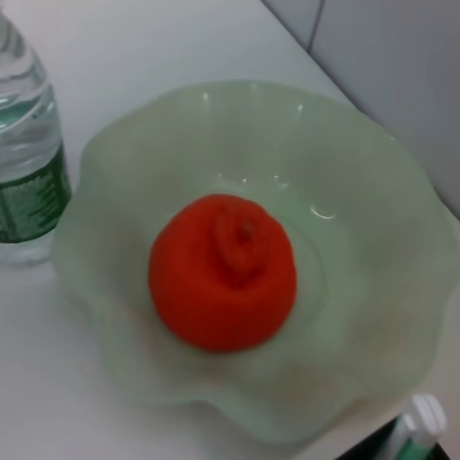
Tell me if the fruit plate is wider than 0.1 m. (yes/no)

Yes.

